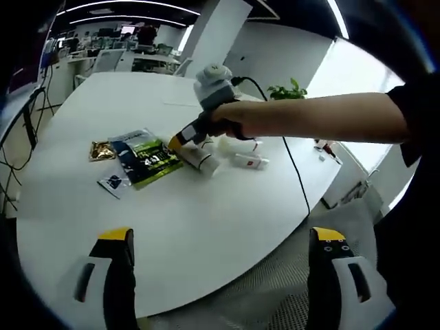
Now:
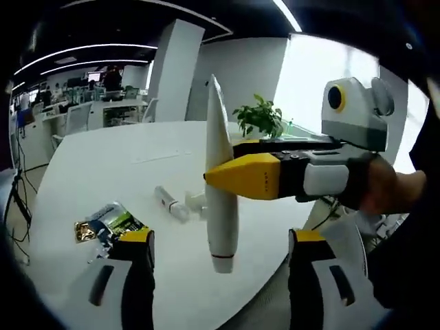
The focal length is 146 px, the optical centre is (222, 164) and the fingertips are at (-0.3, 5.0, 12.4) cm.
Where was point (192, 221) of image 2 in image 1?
[222, 165]
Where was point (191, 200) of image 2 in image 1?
[225, 145]
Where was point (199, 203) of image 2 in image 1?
[231, 150]
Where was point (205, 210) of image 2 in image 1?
[238, 157]
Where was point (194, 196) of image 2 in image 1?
[229, 142]
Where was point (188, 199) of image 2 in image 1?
[222, 143]
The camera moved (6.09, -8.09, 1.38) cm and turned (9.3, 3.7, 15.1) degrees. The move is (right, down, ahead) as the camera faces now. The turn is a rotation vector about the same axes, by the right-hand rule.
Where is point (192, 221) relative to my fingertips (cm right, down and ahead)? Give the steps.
Match in image 1: (222, 165)
Lens distortion: too large to triangulate
Depth ≈ 34.2 cm
Right of the camera ≈ -7.5 cm
Down from the camera ≈ 14.2 cm
From the fingertips = (right, down, depth) − fingertips = (-7.5, 14.2, 34.2) − (-0.3, 5.0, 12.4) = (-7.2, 9.2, 21.8) cm
Would closing now pinch that exact spot? no
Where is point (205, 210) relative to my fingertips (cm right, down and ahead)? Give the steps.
Match in image 1: (238, 157)
Lens distortion: too large to triangulate
Depth ≈ 35.8 cm
Right of the camera ≈ -4.5 cm
Down from the camera ≈ 11.8 cm
From the fingertips = (right, down, depth) − fingertips = (-4.5, 11.8, 35.8) − (-0.3, 5.0, 12.4) = (-4.2, 6.8, 23.4) cm
Would closing now pinch that exact spot? no
